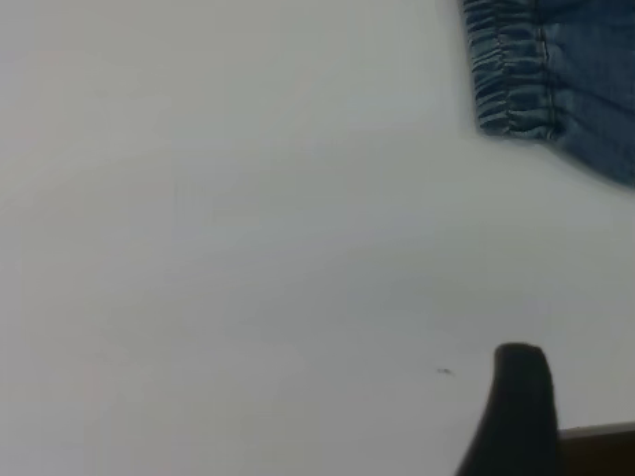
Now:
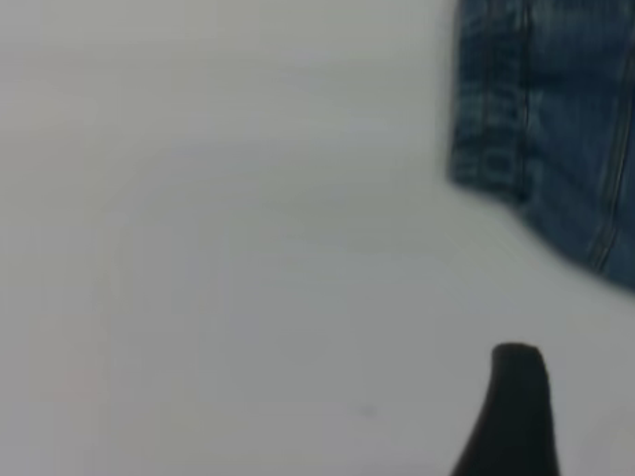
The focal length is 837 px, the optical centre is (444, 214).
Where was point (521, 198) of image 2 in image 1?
[557, 130]
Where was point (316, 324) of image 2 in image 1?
[370, 294]
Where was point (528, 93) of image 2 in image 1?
[543, 29]
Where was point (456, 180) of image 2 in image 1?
[485, 128]
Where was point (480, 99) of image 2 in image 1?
[495, 44]
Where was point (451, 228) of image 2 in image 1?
[492, 176]
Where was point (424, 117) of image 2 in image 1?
[444, 77]
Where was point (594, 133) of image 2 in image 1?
[620, 52]
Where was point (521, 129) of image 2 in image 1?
[543, 64]
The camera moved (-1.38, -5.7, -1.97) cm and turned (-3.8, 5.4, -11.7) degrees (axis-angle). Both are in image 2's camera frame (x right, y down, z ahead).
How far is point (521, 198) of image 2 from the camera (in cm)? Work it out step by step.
Match in image 1: (557, 130)
Lens distortion: small
With the camera's turn undone = (557, 130) rotated by (3.8, -5.4, 11.7) degrees = (499, 92)
Parallax in y = 92 − 198 = -106 px
Pixels from centre = 92 − 214 = -122 px
Depth = (focal length × move down − pixels from centre × move ahead) ÷ parallax = (837 × (-5.7) − (-122) × (-1.97)) ÷ (-106) = (-4770.9 − 240.34) ÷ (-106) = -5011.24 ÷ (-106) = 47.3 cm
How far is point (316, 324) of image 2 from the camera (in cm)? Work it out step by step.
Match in image 1: (370, 294)
Lens distortion: small
With the camera's turn undone = (370, 294) rotated by (3.8, -5.4, 11.7) degrees = (281, 214)
Parallax in y = 214 − 324 = -110 px
Pixels from centre = 214 − 214 = 0 px
Depth = (focal length × move down − pixels from centre × move ahead) ÷ parallax = (837 × (-5.7) − 0 × (-1.97)) ÷ (-110) = (-4770.9 − 0) ÷ (-110) = -4770.9 ÷ (-110) = 43.4 cm
